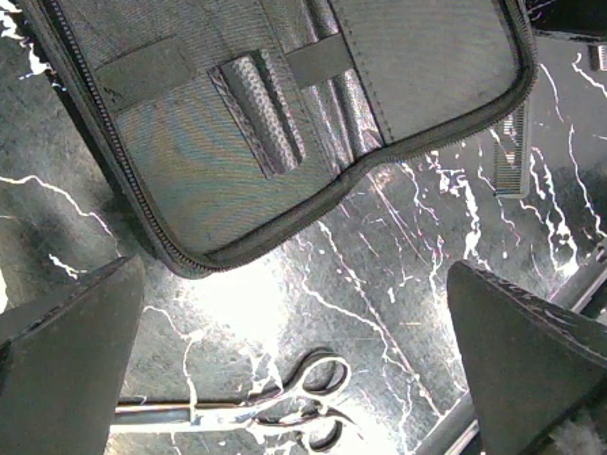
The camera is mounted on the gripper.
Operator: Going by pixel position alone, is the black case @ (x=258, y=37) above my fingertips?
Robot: yes
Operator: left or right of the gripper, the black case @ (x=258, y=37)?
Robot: left
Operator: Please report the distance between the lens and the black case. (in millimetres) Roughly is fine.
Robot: 233
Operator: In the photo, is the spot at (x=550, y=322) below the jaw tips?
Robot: yes
